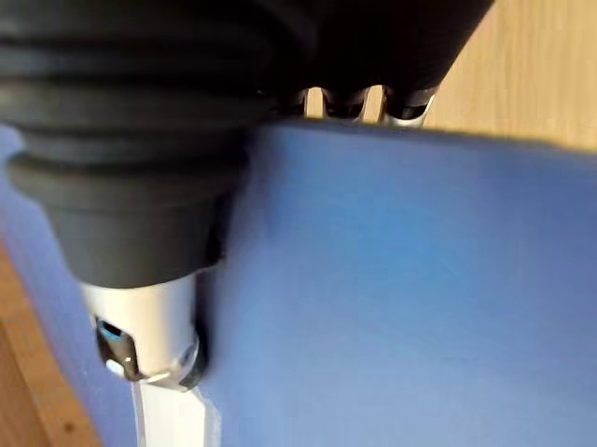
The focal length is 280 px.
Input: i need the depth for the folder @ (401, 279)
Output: Approx. 2.6 inches
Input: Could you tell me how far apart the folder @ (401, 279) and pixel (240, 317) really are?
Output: Approx. 2.2 inches
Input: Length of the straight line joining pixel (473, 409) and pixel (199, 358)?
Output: Approx. 3.5 inches
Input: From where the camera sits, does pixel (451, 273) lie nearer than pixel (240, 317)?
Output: Yes
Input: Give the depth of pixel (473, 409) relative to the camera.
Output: Approx. 2.5 inches
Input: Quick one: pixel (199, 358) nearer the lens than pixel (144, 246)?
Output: No
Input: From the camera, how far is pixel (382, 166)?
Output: Approx. 2.4 inches
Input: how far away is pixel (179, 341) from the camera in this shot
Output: Approx. 3.5 inches
